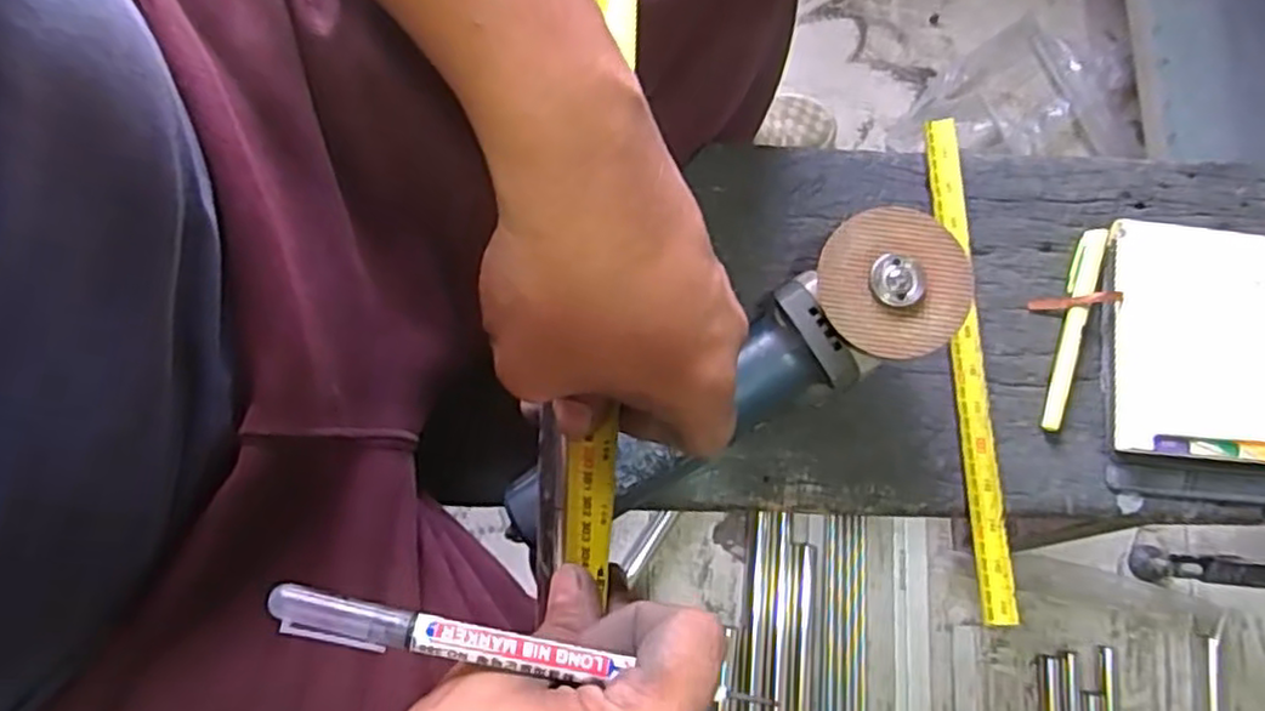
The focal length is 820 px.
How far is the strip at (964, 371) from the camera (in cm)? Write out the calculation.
Edge pixels: (937, 120), (1001, 628)
True size parallel to the image plane: about 33.9 cm
Size in pixels = sqrt((1001 - 937)^2 + (628 - 120)^2) = 512 px
Depth = focal length * true size / size in pixels = 820 * 33.9 / 512 = 54.3 cm
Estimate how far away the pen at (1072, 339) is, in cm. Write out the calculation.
Edge pixels: (1096, 228), (1045, 432)
True size parallel to the image plane: about 14.0 cm
Size in pixels = sqrt((1096 - 1045)^2 + (432 - 228)^2) = 210 px
Depth = focal length * true size / size in pixels = 820 * 14.0 / 210 = 54.7 cm
